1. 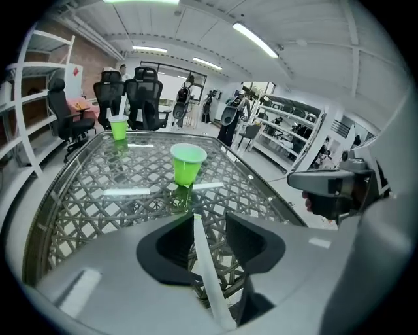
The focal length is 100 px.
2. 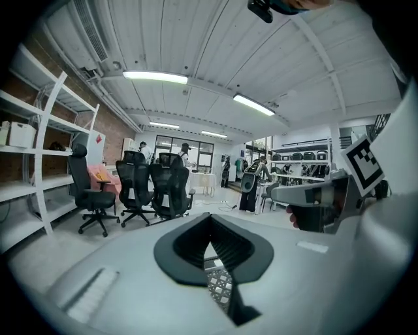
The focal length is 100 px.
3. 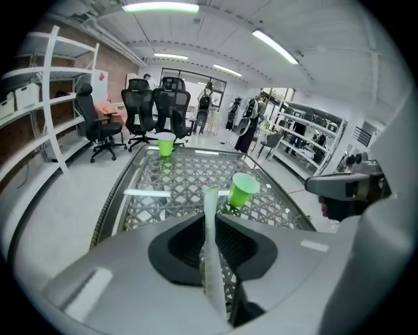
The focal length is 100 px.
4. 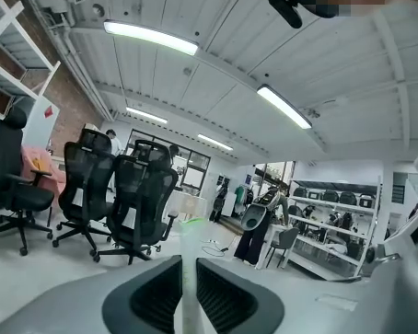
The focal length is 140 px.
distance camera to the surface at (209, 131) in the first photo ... 137 inches
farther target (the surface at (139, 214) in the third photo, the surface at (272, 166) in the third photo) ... the surface at (272, 166) in the third photo
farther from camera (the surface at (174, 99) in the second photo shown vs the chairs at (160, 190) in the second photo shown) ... the surface at (174, 99) in the second photo shown
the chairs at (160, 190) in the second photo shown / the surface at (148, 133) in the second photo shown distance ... 174 inches
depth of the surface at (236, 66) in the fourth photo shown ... 80 inches
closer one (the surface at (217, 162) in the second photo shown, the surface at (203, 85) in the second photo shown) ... the surface at (203, 85) in the second photo shown
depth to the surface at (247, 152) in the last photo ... 192 inches
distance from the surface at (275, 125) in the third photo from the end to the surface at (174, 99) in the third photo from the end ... 145 inches
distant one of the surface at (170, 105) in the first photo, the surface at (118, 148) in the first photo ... the surface at (170, 105) in the first photo
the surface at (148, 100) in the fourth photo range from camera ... 132 inches
